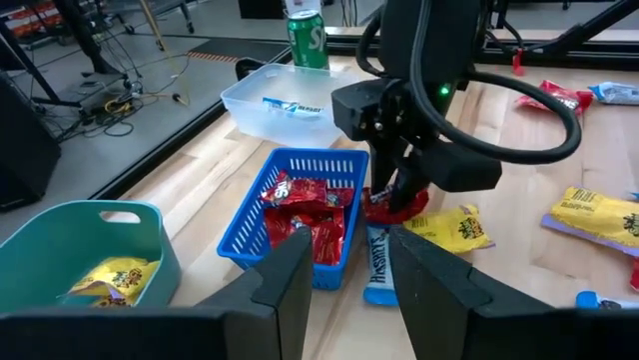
If you want to line up with the yellow candy @ column 597, row 214, is it a left or a right move? Tell me briefly. Horizontally, the yellow candy @ column 597, row 214 is offset from the gripper to the right.
Are my finger tips less than 15 centimetres off from the blue basket @ column 335, row 165? (Y/N) N
How far off is the yellow candy @ column 597, row 214 from whoever took this picture, in centimeters? A rough figure will do. Tell me briefly. The yellow candy @ column 597, row 214 sits 29 centimetres from the camera.
